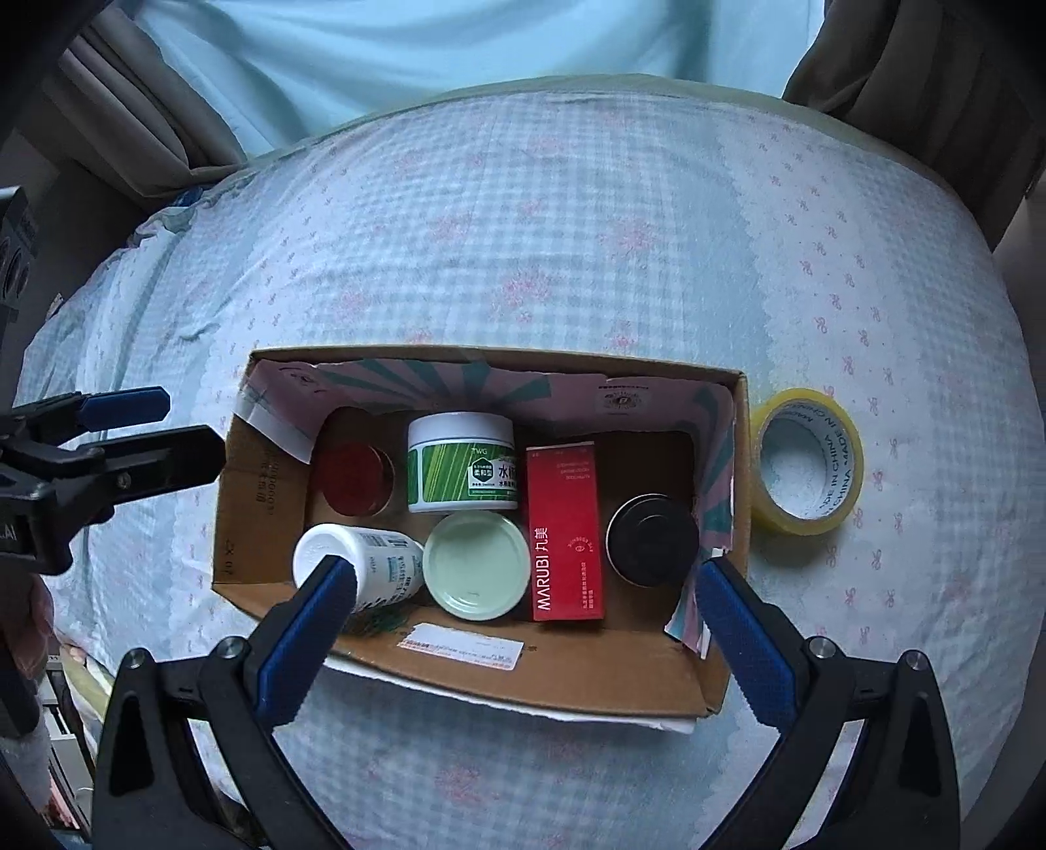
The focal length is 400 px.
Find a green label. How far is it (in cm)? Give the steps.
Position in the image: (461, 464)
Endpoints: (421, 473), (514, 470)
Apparent size = √((514 − 421)² + (473 − 470)²) = 93 px
Real size ≈ 5.6 cm
Distance from the camera = focal length × real size / apparent size = 400 × 5.6 / 93 = 24.1 cm
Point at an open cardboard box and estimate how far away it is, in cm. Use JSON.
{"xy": [262, 523], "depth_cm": 25.3}
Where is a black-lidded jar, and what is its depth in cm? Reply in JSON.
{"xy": [651, 539], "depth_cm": 21.1}
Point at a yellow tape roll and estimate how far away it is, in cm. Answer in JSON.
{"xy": [808, 461], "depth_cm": 24.2}
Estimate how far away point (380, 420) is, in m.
0.30
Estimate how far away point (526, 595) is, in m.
0.24
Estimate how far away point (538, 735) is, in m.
0.24
